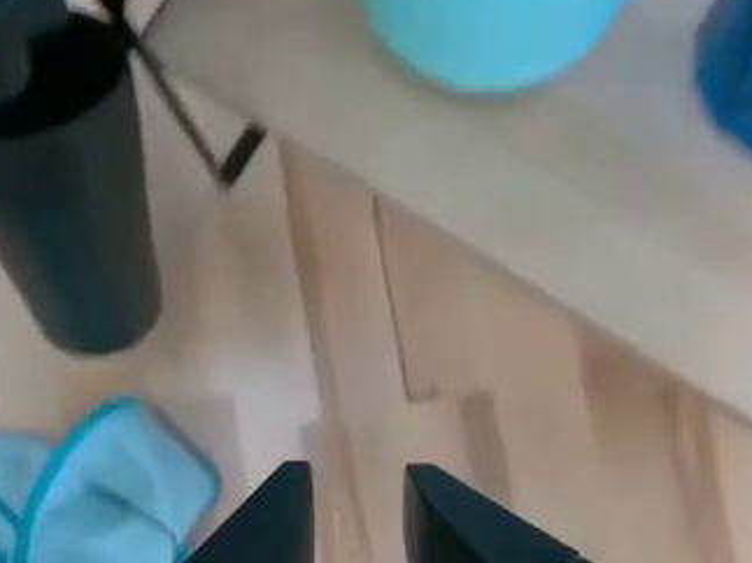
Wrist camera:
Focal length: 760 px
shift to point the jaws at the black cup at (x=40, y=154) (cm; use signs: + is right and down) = [-9.6, -3.4]
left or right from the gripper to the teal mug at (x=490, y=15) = right
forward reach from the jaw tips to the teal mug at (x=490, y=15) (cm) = 11.5
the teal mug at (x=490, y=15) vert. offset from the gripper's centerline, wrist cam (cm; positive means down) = -7.2
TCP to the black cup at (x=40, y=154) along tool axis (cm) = 15.6
